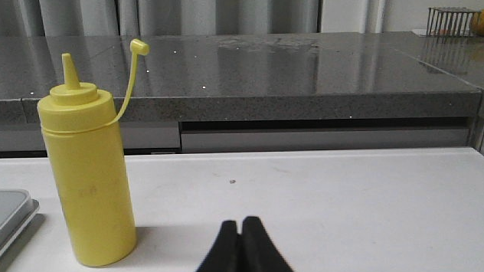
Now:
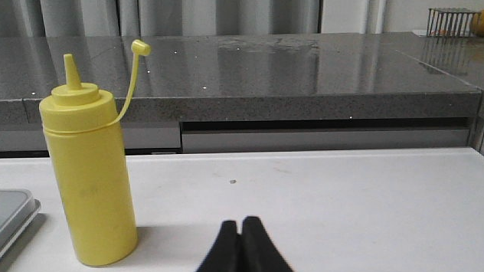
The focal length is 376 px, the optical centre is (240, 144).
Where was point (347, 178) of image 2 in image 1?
[347, 177]
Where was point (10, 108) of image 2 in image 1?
[8, 108]
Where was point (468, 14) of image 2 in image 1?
[468, 13]
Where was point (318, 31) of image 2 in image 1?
[317, 31]
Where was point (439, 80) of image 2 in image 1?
[439, 80]
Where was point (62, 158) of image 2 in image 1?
[60, 159]
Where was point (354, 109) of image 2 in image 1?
[354, 108]
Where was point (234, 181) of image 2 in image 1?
[234, 181]
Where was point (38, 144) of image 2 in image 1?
[37, 144]
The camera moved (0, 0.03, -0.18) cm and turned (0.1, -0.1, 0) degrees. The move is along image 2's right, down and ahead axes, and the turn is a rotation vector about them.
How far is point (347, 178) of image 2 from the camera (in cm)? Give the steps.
In image 1: (347, 177)
Lens distortion: small
Without the rotation = (347, 177) rotated by (-0.1, 0.1, 0) degrees = (348, 178)
Shift in x = 348 - 347 = 1 px, too small to triangulate
Depth ≈ 52.4 cm
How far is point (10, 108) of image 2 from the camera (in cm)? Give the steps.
In image 1: (8, 108)
Lens distortion: small
Without the rotation = (8, 108) rotated by (-0.1, 0.1, 0) degrees = (9, 109)
Shift in x = 9 - 10 = -1 px, too small to triangulate
Depth ≈ 55.9 cm
